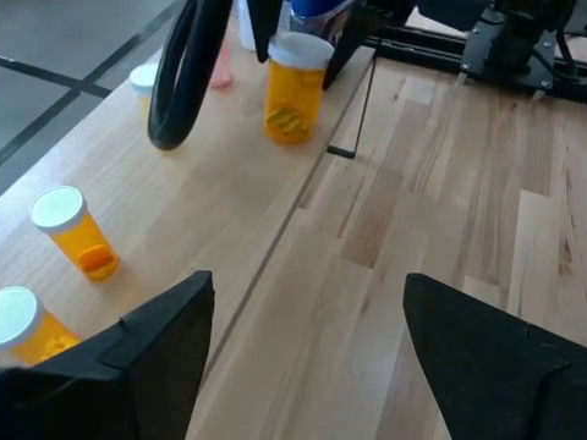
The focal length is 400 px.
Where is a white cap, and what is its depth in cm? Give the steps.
Position in the image: (56, 212)
Edge pixels: (39, 228), (77, 190)
Size in pixels = √((77 - 39)² + (228 - 190)²) = 54 px
Physical size ≈ 2.6 cm
Distance = focal length · physical size / size in pixels = 400 · 2.6 / 54 = 19.3 cm
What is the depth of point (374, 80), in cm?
59.9
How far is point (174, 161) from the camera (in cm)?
30.2
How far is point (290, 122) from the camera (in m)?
0.30
